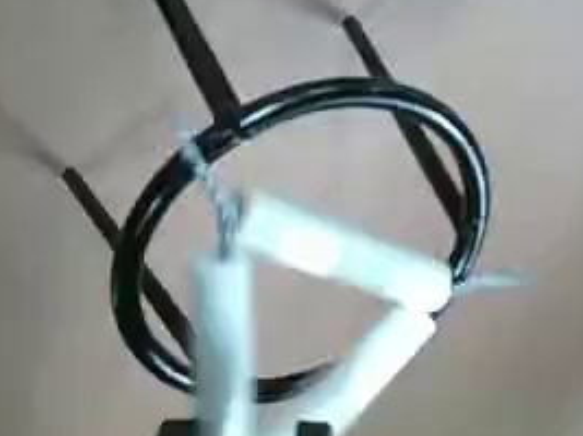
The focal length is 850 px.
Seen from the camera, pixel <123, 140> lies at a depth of two hundred eighty-seven millimetres.
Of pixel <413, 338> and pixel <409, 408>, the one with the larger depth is pixel <409, 408>.
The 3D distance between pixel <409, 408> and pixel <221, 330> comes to three hundred nine millimetres.
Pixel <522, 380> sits four hundred seventy millimetres from the camera.
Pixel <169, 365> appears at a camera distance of one hundred eighty-two millimetres.
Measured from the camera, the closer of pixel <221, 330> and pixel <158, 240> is pixel <221, 330>.
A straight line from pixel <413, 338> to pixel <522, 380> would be three hundred seven millimetres long.
